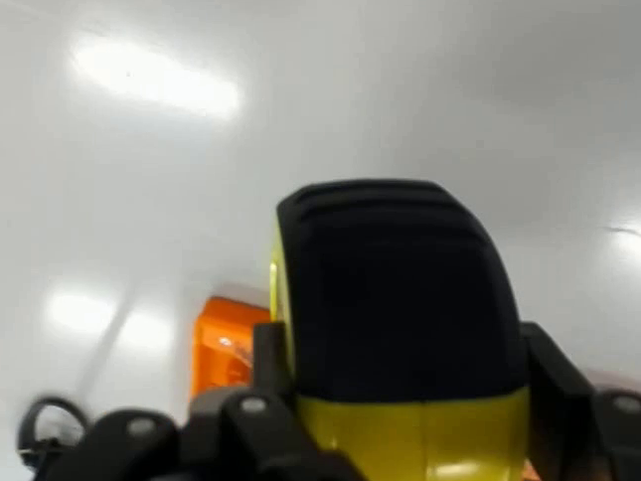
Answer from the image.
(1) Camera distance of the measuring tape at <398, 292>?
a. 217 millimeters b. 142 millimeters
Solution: b
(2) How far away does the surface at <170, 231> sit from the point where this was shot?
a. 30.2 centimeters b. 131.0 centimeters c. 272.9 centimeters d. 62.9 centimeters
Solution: a
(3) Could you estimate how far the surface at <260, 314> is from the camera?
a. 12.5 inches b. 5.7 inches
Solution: a
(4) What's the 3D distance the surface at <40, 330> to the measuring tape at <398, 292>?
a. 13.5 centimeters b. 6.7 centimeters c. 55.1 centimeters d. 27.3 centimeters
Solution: d
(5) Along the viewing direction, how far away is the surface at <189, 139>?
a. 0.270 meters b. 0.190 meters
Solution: a
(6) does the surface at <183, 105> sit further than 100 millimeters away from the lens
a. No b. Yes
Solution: b
